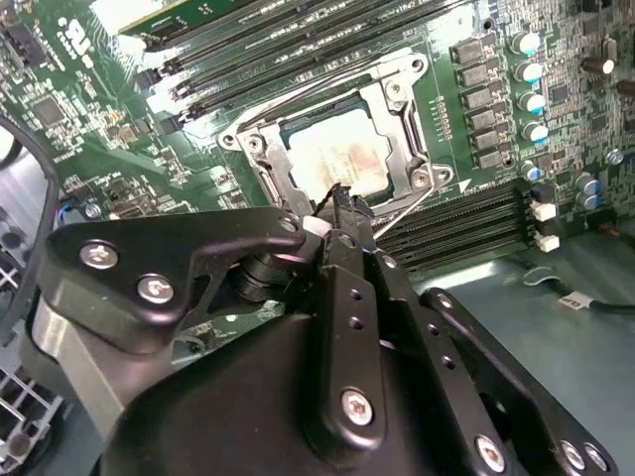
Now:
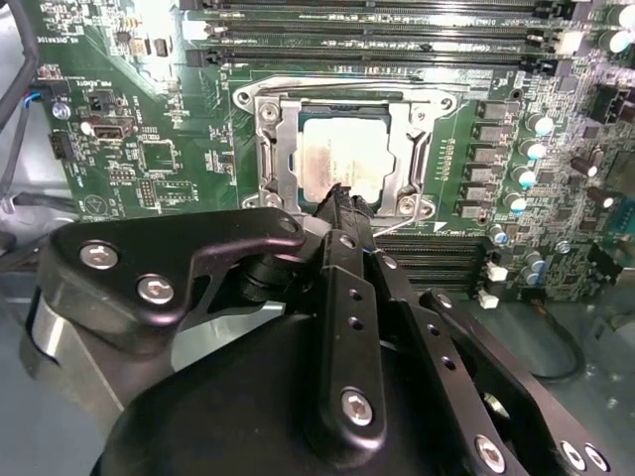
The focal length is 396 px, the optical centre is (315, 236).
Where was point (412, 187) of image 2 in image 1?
[418, 159]
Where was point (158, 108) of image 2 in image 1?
[164, 178]
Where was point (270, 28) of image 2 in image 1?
[224, 70]
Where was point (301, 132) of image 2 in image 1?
[289, 149]
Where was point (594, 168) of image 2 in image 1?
[609, 62]
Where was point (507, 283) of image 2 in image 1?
[565, 216]
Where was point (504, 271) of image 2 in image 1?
[551, 206]
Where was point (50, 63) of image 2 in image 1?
[70, 176]
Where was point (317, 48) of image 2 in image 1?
[272, 68]
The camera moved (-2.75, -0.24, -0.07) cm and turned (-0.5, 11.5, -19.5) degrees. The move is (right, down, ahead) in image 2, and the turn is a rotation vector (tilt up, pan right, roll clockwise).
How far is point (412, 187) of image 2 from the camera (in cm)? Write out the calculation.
Same point in image 1: (418, 159)
Lens distortion: small
With the camera's turn undone = (418, 159) rotated by (0.5, -11.5, 19.5) degrees = (357, 183)
Shift in x = 357 - 412 = -55 px
Pixels from centre = 357 - 315 = 42 px
Depth = (focal length * move right - pixels from centre * move ahead) / shift = (396 * (-2.75) - 42 * (-0.07)) / (-55) = (-1089 - (-2.94)) / (-55) = -1086.06 / (-55) = 19.7 cm
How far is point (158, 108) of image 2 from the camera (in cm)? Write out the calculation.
Same point in image 1: (164, 178)
Lens distortion: small
With the camera's turn undone = (164, 178) rotated by (0.5, -11.5, 19.5) degrees = (98, 102)
Shift in x = 98 - 158 = -60 px
Pixels from centre = 98 - 315 = -217 px
Depth = (focal length * move right - pixels from centre * move ahead) / shift = (396 * (-2.75) - (-217) * (-0.07)) / (-60) = (-1089 - 15.19) / (-60) = -1104.19 / (-60) = 18.4 cm
